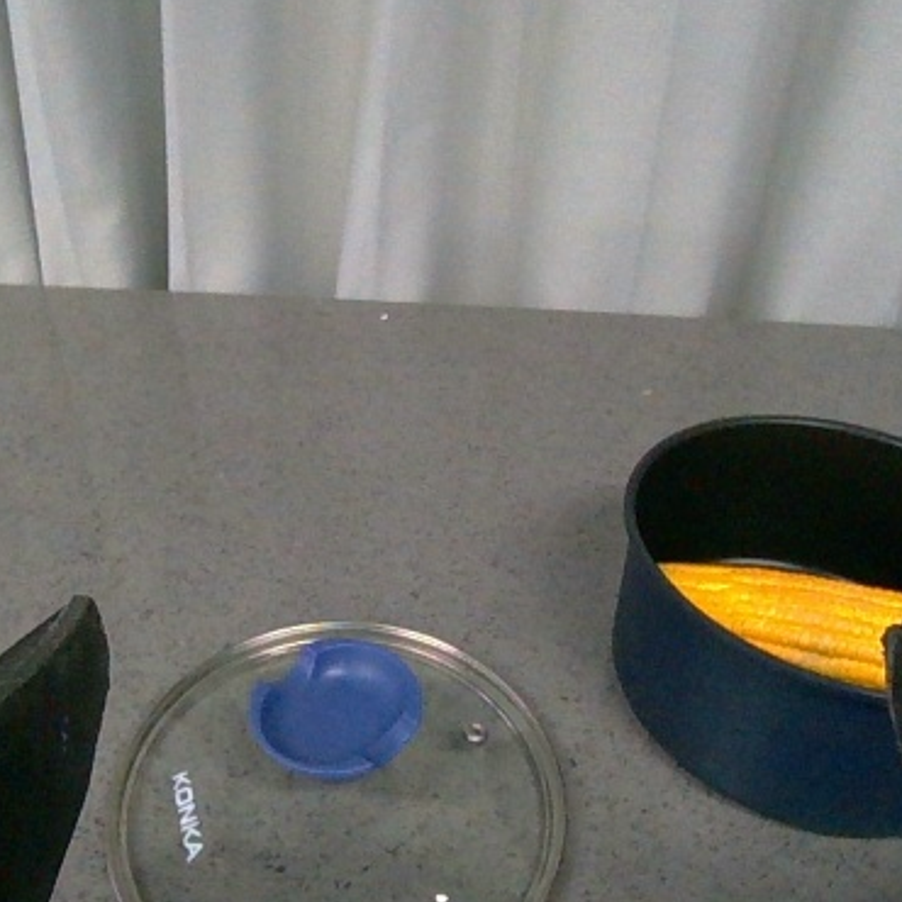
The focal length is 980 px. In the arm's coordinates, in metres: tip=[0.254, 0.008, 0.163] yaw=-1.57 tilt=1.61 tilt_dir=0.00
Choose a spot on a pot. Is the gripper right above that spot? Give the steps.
Pot: pixel (766, 686)
Spot straight below the gripper: below the image
Offset right in the image ≈ 0.119 m
Offset up in the image ≈ 0.165 m
Image right, in the arm's axes = (cos(yaw), sin(yaw)) = (cos(-1.57), sin(-1.57)) = (0.001, -1.000)
Image up, in the arm's axes = (-sin(yaw), cos(yaw)) = (1.000, 0.001)
Move = offset right × image right + offset up × image up = 0.119 × (0.001, -1.000) + 0.165 × (1.000, 0.001) = (0.165, -0.119) m
Target = tip + move = (0.254, 0.008) + (0.165, -0.119) = (0.419, -0.111) m
Length of the move = √(0.165² + (-0.119)²) = 0.203 m
Lined up (within 0.02 m)? 0.203 ≥ 0.02, so no
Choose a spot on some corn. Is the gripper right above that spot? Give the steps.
Corn: pixel (817, 622)
Spot straight below the gripper: below the image
Offset right in the image ≈ 0.159 m
Offset up in the image ≈ 0.214 m
Image right, in the arm's axes = (cos(yaw), sin(yaw)) = (cos(-1.57), sin(-1.57)) = (0.001, -1.000)
Image up, in the arm's axes = (-sin(yaw), cos(yaw)) = (1.000, 0.001)
Move = offset right × image right + offset up × image up = 0.159 × (0.001, -1.000) + 0.214 × (1.000, 0.001) = (0.214, -0.159) m
Target = tip + move = (0.254, 0.008) + (0.214, -0.159) = (0.468, -0.151) m
Length of the move = √(0.214² + (-0.159)²) = 0.267 m
Lined up (within 0.02 m)? 0.267 ≥ 0.02, so no
